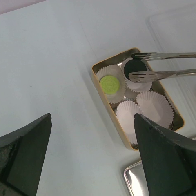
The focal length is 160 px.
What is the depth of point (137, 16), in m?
0.430
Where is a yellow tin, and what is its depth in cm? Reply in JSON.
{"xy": [99, 83], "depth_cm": 32.9}
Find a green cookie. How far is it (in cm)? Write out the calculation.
Location: (109, 84)
Edge pixels: (105, 75), (114, 93)
Span in pixels = √((114 − 105)² + (93 − 75)²) = 20 px
Actual span ≈ 4.6 cm
Depth = focal length × actual span / span in pixels = 160 × 4.6 / 20 = 36.8 cm
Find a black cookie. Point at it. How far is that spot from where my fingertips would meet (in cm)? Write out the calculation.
Where the fingertips would meet: at (92, 118), depth ≈ 14.9 cm
Black cookie: at (134, 68), depth ≈ 33.1 cm
Forward = object depth − fingertip depth = 33.1 − 14.9 = 18.2 cm
Right of the fingertips ≈ 8.6 cm
Down from the fingertips ≈ -8.1 cm
Straight-line distance = √(forward² + right² + down²) = √(18.2² + 8.6² + (-8.1)²) = 21.7 cm
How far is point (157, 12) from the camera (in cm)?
43.4
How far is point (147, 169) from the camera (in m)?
0.114
